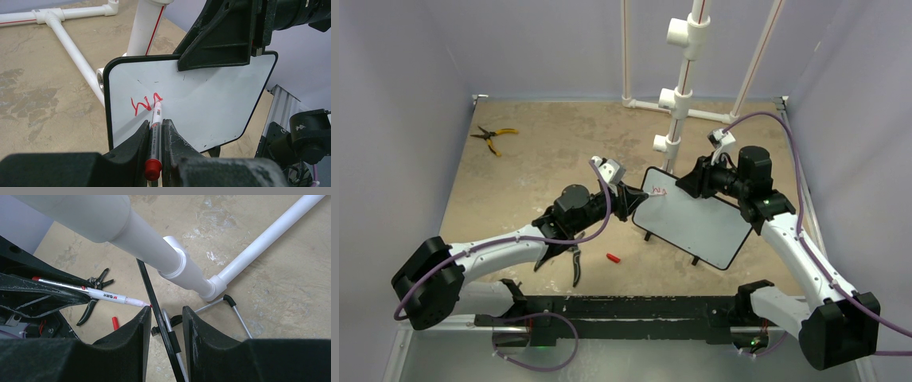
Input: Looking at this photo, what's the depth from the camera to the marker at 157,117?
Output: ~14.8 cm.
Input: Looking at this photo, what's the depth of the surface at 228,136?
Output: ~36.3 cm.
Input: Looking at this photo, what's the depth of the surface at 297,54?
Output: ~52.5 cm.
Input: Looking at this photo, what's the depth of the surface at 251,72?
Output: ~28.4 cm.
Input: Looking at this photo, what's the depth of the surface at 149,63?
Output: ~18.6 cm.
